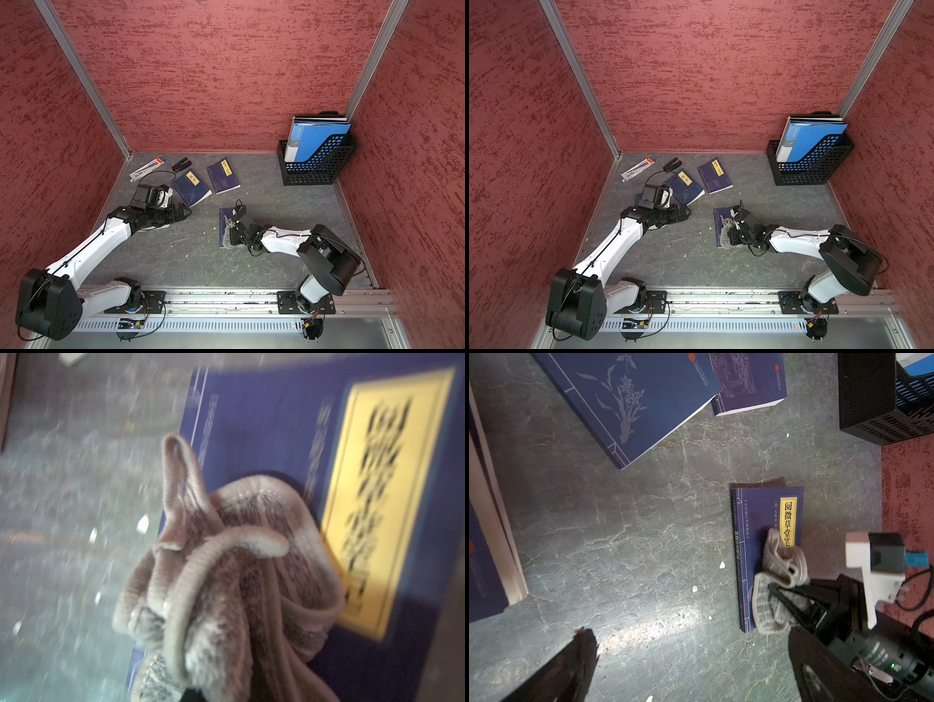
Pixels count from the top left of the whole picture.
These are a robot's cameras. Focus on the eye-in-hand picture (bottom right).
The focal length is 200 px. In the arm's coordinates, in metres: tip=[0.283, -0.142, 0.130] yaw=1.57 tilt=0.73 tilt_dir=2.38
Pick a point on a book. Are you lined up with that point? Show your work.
Book: at (760, 510)
Where the gripper would land if lowered straight down: (630, 583)
Offset right in the picture ≈ 0.180 m
Offset up in the picture ≈ 0.078 m
Picture right, in the arm's axes = (cos(yaw), sin(yaw)) = (cos(1.57), sin(1.57)) = (0.001, 1.000)
Picture up, in the arm's axes = (-sin(yaw), cos(yaw)) = (-1.000, 0.001)
Move = offset right * picture right + offset up * picture up = 0.180 * (0.001, 1.000) + 0.078 * (-1.000, 0.001) = (-0.078, 0.180) m
Target = tip + move = (0.283, -0.142) + (-0.078, 0.180) = (0.205, 0.038) m
Length of the move = sqrt((-0.078)^2 + 0.180^2) = 0.196 m
Lined up (within 0.02 m)? 0.196 >= 0.02, so no
